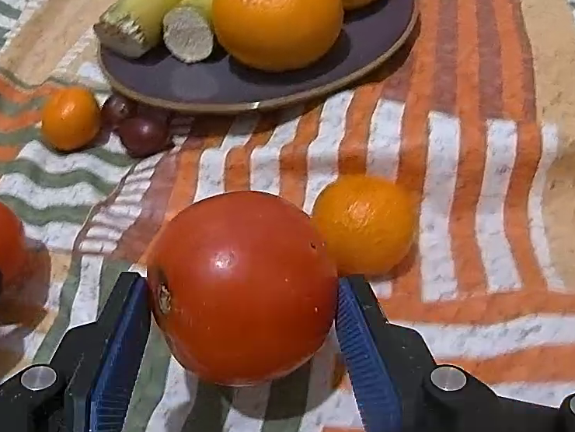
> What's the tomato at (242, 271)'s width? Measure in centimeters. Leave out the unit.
4.4
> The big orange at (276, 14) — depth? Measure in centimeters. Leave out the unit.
21.3
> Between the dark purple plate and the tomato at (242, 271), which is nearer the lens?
tomato
